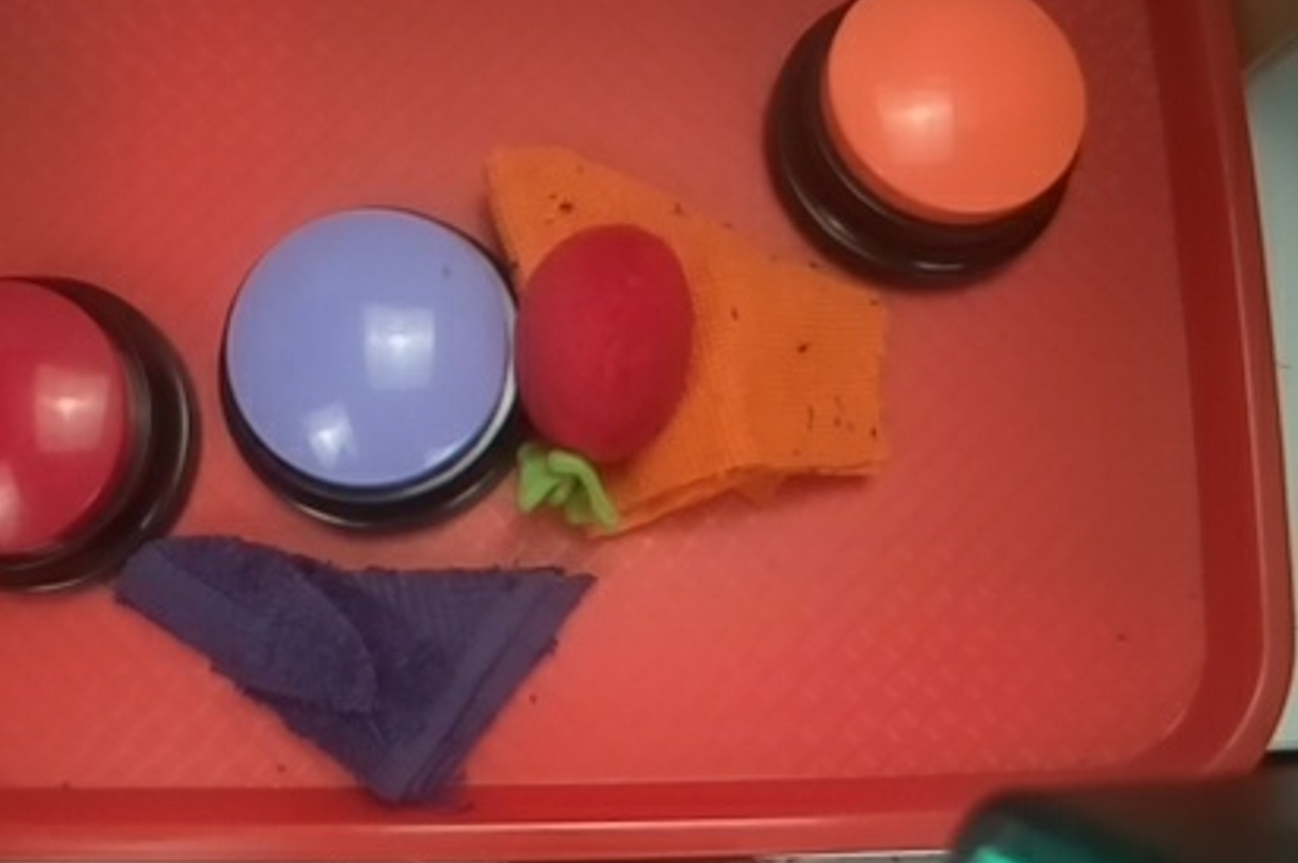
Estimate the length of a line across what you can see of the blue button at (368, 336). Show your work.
Actual size: about 7.9 cm
Opposite edges: (368, 209), (368, 518)
Apparent size = 518 - 209 = 309 px
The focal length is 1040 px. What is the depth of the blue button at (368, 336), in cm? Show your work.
Distance from the camera = focal length * actual size / apparent size = 1040 * 7.9 / 309 = 26.6 cm
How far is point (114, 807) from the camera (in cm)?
27.9
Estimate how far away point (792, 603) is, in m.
0.29
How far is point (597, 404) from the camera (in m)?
0.24
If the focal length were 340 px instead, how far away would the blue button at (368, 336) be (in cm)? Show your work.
Distance from the camera = focal length * actual size / apparent size = 340 * 7.9 / 309 = 8.7 cm
